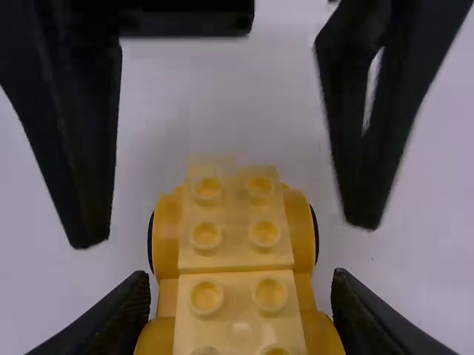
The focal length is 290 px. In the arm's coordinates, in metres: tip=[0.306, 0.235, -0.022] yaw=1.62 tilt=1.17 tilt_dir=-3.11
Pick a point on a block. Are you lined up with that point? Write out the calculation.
Block: pixel (238, 313)
Spot straight below the gripper: (240, 287)
Error right in the picture ≈ -0.001 m
Error up in the picture ≈ -0.015 m
Picture right, in the arm's axes = (cos(yaw), sin(yaw)) = (cos(1.62), sin(1.62)) = (-0.049, 0.999)
Picture up, in the arm's axes = (-sin(yaw), cos(yaw)) = (-0.999, -0.049)
Move = error right * picture right + error up * picture up = -0.001 * (-0.049, 0.999) + (-0.015) * (-0.999, -0.049) = (0.015, 0.000) m
New position = tip + move = (0.306, 0.235) + (0.015, 0.000) = (0.321, 0.235) m
Distance to move = sqrt(0.015^2 + 0.000^2) = 0.015 m
Lined up (within 0.02 m)? 0.015 < 0.02, so yes
